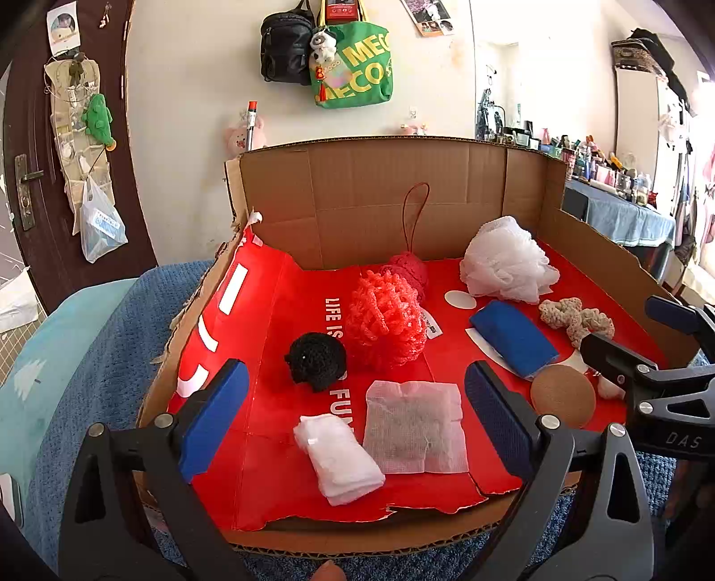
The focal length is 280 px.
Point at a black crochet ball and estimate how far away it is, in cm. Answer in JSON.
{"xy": [316, 360], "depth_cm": 15.1}
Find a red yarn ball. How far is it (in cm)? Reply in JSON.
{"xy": [409, 270], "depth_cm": 23.0}
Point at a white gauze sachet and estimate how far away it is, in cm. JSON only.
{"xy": [414, 426], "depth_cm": 13.4}
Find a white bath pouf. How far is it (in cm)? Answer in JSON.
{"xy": [507, 258], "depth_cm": 21.0}
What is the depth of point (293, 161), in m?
0.238
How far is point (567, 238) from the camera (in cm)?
24.8
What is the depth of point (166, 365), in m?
0.106
